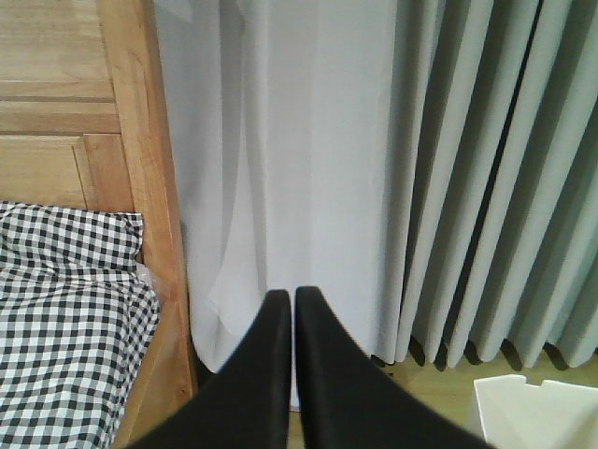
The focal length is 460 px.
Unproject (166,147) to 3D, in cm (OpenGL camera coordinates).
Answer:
(-20.8, 9.7, -78.5)

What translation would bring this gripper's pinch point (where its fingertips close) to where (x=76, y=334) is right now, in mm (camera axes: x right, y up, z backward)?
(-295, -149, -522)

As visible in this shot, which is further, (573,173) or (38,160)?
(573,173)

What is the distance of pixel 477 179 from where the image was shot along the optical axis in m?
0.98

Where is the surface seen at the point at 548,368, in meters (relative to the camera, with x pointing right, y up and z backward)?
(0.717, -0.453, -1.295)

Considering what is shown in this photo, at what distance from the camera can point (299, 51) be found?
786 mm

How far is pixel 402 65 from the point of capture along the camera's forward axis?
836 millimetres

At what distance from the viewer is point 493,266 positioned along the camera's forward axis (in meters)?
1.16

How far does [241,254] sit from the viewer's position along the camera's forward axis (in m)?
0.94

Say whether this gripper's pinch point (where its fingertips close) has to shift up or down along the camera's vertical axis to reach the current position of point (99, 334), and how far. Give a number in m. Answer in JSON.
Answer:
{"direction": "down", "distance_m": 0.150}

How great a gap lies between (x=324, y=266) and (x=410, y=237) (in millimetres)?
211

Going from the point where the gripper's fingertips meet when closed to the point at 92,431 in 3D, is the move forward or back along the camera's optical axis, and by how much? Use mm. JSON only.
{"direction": "forward", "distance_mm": 435}

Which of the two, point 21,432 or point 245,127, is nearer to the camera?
point 21,432

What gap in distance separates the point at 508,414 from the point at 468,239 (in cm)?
37.2

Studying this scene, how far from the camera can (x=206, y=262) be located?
95.0 centimetres

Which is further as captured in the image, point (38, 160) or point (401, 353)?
point (401, 353)

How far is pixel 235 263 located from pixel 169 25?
0.47 meters

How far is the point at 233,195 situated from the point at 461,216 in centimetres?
50.8

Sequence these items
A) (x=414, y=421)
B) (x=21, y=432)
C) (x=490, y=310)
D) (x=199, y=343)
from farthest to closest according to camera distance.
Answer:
1. (x=490, y=310)
2. (x=199, y=343)
3. (x=21, y=432)
4. (x=414, y=421)

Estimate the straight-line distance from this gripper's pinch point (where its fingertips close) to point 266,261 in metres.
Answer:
0.78

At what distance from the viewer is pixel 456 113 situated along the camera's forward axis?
0.89 metres

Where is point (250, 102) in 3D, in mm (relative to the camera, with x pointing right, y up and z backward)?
(-68, 179, -808)

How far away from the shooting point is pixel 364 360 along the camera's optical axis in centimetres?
8.0

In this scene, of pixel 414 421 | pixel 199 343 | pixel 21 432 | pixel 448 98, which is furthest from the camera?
pixel 199 343

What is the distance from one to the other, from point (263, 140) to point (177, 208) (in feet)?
0.69

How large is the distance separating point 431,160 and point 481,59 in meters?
0.21

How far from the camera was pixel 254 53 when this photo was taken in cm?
75.9
